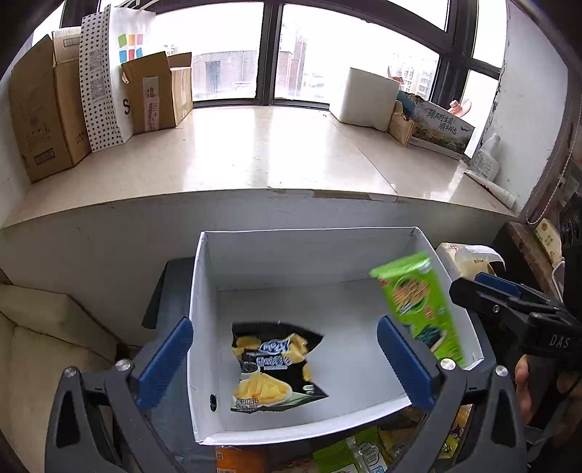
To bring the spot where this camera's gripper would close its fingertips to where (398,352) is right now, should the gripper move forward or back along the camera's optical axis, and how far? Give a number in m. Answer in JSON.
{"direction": "back", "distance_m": 0.047}

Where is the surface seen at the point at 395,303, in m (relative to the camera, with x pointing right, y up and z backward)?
(0.112, -0.053, -0.210)

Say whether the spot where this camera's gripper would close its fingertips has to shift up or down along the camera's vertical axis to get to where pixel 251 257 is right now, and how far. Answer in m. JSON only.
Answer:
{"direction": "up", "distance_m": 0.029}

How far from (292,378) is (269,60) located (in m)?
0.812

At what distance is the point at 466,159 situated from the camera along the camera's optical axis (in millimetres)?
592

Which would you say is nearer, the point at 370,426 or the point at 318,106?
the point at 370,426

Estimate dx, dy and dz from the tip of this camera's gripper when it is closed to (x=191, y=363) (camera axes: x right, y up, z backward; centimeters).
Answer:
(-7.3, -5.1, -1.5)

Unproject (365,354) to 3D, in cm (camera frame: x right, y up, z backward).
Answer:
(10.8, -14.1, -27.2)

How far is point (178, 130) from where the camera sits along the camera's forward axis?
43.4cm

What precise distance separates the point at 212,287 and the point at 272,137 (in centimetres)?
31.9

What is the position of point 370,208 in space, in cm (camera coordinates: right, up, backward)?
(12.8, 6.8, -32.6)

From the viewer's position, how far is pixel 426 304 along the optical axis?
0.197m

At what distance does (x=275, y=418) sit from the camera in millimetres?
208

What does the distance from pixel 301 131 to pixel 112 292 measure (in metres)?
0.577

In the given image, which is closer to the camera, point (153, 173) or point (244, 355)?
point (244, 355)

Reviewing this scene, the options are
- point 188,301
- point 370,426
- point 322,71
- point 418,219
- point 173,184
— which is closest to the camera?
point 370,426

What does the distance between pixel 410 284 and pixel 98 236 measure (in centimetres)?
45.7

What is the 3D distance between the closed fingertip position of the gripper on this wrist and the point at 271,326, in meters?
0.133

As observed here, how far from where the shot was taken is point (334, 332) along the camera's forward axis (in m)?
0.292

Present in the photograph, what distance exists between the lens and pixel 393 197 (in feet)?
1.037

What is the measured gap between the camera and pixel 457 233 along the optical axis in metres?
0.402

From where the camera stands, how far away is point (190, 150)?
13.95 inches

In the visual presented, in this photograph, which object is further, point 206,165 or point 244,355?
point 206,165

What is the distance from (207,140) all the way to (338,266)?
0.347 metres

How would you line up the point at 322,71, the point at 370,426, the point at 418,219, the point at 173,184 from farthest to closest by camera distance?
the point at 322,71 → the point at 418,219 → the point at 173,184 → the point at 370,426

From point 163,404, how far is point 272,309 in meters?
0.204

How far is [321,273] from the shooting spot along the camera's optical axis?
31.6cm
